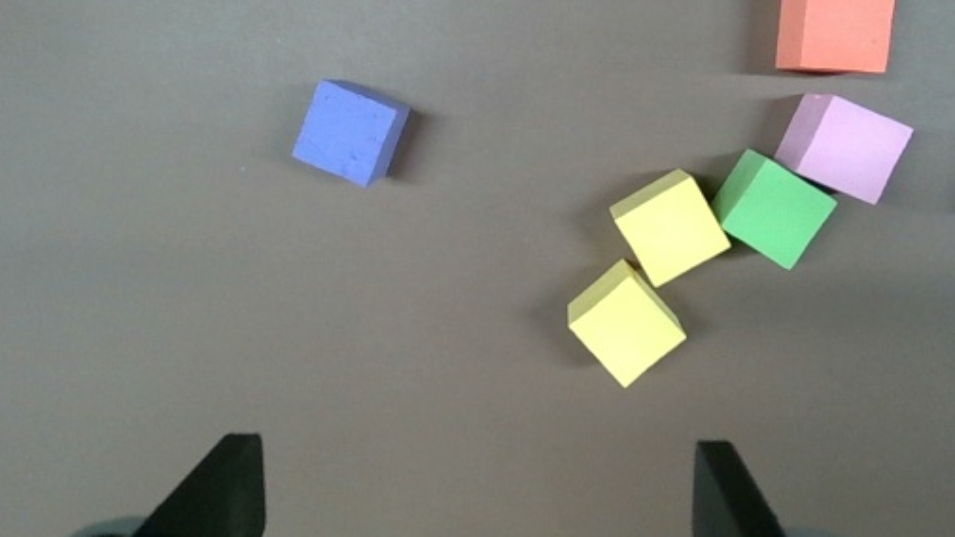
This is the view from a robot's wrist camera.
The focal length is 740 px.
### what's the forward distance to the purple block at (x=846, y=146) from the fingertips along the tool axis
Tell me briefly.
36 centimetres forward.

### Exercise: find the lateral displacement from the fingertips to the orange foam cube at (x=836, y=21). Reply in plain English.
22 centimetres right to line up with the orange foam cube at (x=836, y=21).

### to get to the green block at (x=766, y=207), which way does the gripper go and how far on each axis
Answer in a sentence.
It's 18 centimetres right, 3 centimetres up and 36 centimetres forward.

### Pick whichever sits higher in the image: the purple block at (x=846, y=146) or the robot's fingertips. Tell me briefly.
The purple block at (x=846, y=146) is higher in the image.

